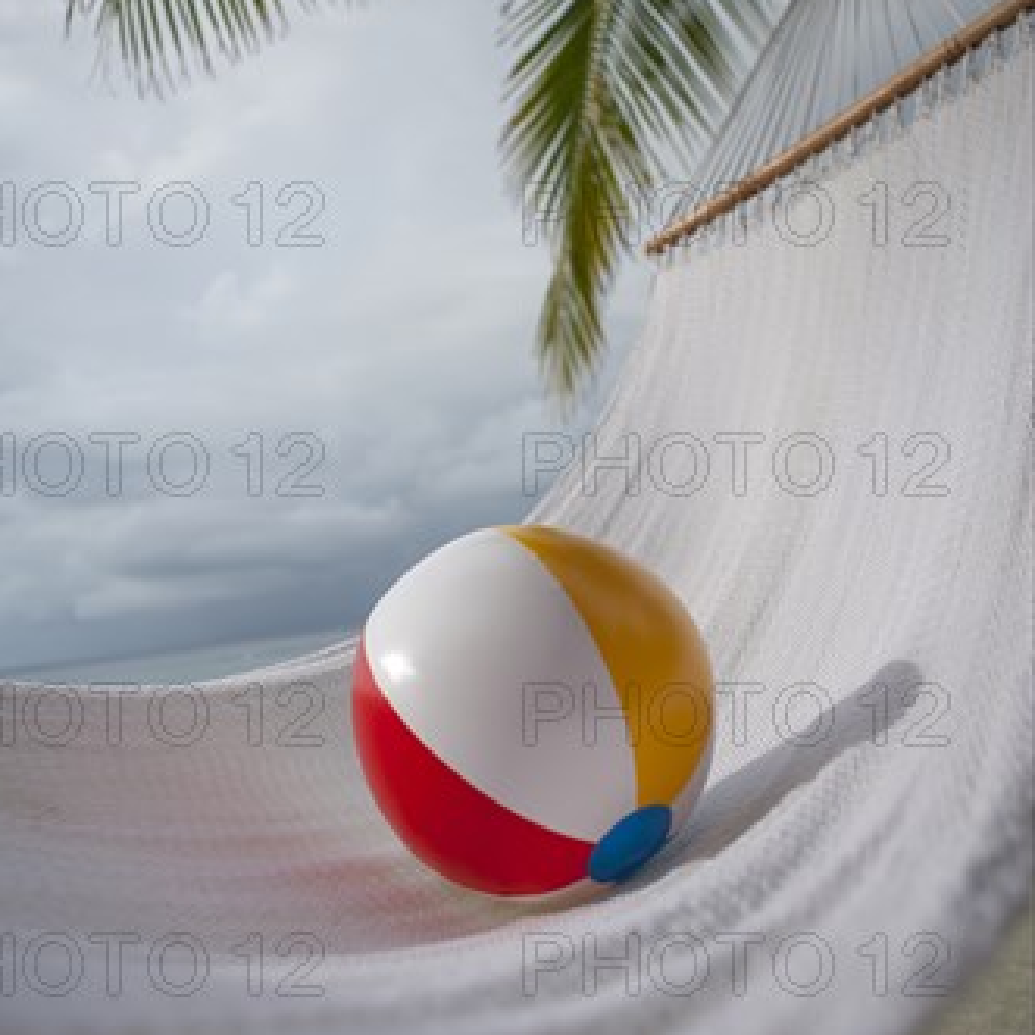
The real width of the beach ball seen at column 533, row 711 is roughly 0.29 m.
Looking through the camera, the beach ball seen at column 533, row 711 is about 1.25 m away.
